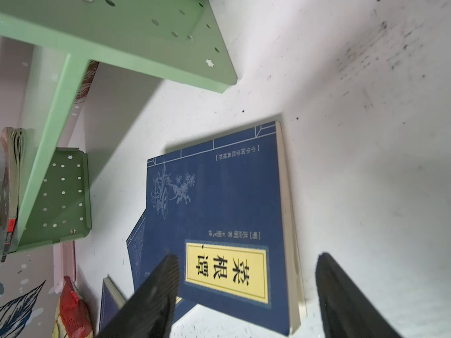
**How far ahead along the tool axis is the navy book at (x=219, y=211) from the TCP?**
About 3.2 inches along the axis.

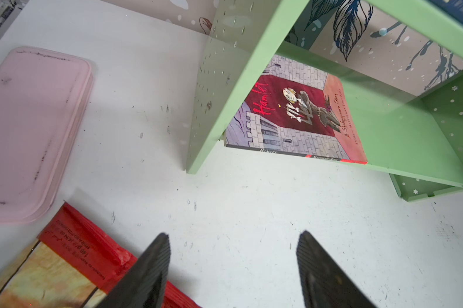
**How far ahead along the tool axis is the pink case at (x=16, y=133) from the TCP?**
About 4.9 inches along the axis.

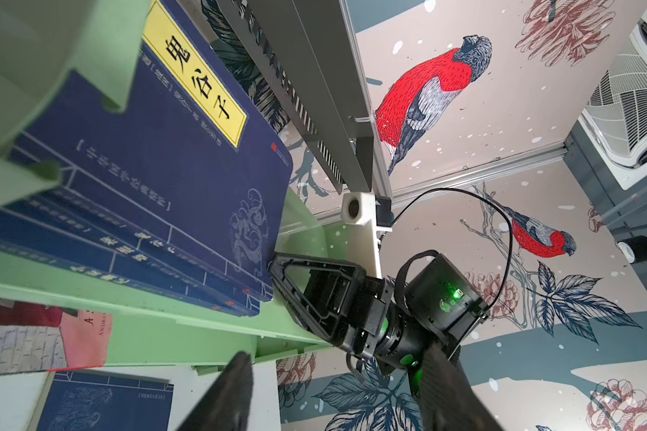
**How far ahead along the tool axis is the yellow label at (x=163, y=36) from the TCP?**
About 4.7 inches along the axis.

